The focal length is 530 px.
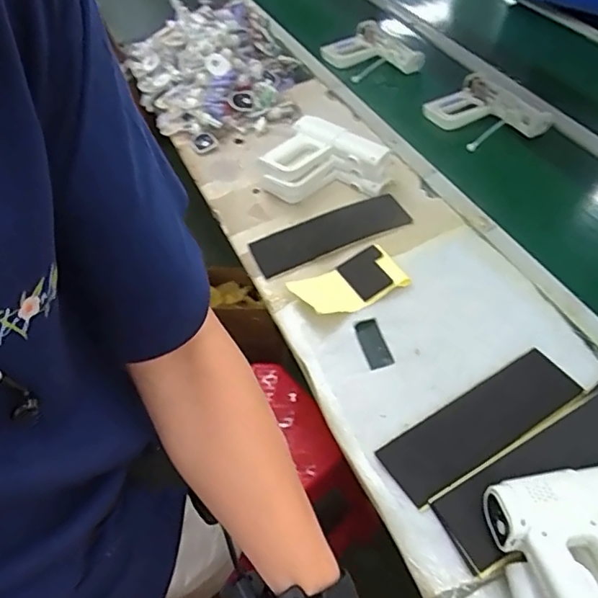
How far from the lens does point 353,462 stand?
2.389ft

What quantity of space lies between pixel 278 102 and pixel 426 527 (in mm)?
1029

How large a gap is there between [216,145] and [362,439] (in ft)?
2.65

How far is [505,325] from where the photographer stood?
0.86 meters

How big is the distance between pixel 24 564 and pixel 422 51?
1.44 metres

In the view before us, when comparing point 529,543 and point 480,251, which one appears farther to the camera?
point 480,251

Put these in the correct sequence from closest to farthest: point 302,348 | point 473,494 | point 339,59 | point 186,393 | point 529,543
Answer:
point 186,393
point 529,543
point 473,494
point 302,348
point 339,59

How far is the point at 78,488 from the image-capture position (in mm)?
332

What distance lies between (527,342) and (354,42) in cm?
103.8

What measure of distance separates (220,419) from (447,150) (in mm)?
958

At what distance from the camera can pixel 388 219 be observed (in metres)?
1.06

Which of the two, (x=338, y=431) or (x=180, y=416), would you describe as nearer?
(x=180, y=416)

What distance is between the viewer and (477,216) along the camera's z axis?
1.01 m

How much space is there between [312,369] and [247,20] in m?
1.05

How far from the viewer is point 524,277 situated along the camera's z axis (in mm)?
915

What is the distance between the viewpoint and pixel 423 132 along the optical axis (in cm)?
121.6

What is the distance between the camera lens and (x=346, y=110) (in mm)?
1291

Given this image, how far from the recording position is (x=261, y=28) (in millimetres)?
1424

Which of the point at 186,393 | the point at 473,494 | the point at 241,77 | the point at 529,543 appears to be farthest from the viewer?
the point at 241,77

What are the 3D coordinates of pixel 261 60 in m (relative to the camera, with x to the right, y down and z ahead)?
(-0.097, -0.610, 1.351)

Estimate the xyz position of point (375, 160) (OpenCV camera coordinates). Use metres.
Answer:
(0.150, -0.272, 1.032)

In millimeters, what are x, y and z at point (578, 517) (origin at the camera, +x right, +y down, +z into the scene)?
(306, 239, 577)

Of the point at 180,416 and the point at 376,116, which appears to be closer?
the point at 180,416
